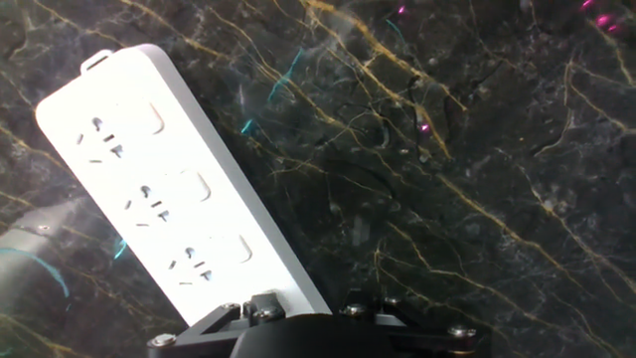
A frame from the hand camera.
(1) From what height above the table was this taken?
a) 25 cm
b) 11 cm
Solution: a) 25 cm
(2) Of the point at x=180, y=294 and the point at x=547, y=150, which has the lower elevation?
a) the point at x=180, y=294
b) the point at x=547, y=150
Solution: b) the point at x=547, y=150
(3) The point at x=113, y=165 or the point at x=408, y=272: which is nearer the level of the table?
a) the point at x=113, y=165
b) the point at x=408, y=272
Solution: b) the point at x=408, y=272
